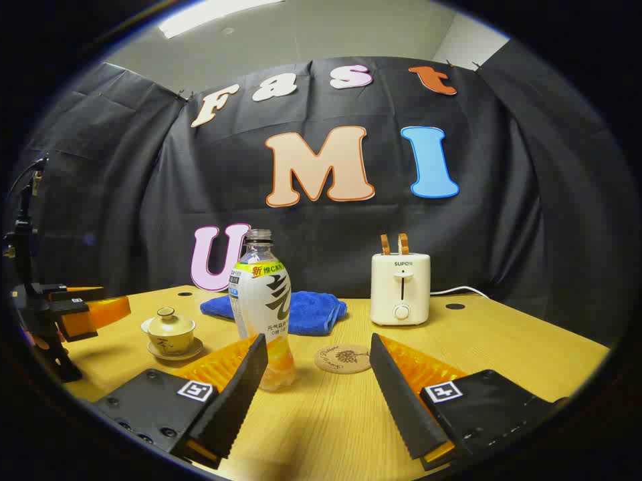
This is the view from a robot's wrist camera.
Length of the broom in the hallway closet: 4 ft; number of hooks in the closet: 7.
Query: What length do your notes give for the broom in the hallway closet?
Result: The broom in the hallway closet is listed as 4 ft long.
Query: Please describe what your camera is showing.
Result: A fisheye view looks past two gripper fingers at a wooden tabletop holding several household items, with a black curtain decorated with large letters behind it.
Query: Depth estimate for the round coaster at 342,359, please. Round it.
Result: 27 centimetres
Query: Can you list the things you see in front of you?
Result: I see a plastic bottle, a lidded teacup on a saucer, a blue towel, a round coaster and a white toaster on a wooden table, with colourful letters on a black curtain behind.
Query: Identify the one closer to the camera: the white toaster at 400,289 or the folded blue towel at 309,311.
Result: the white toaster
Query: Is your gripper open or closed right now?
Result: It's open.
